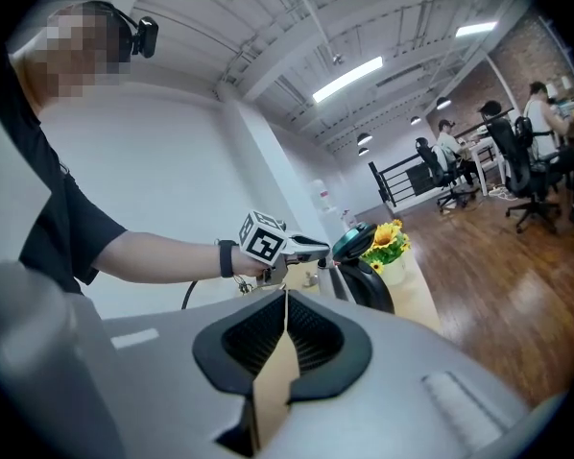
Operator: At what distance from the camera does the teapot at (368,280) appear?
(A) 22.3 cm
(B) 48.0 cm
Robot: (A) 22.3 cm
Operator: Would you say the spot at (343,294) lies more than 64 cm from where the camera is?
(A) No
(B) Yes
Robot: (A) No
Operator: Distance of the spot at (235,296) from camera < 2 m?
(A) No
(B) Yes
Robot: (B) Yes
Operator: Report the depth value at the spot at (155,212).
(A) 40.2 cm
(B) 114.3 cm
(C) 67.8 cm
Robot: (C) 67.8 cm
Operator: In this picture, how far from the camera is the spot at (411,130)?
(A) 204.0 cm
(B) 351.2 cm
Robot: (B) 351.2 cm
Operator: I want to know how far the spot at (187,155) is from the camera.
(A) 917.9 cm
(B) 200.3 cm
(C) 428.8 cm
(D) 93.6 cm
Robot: (D) 93.6 cm
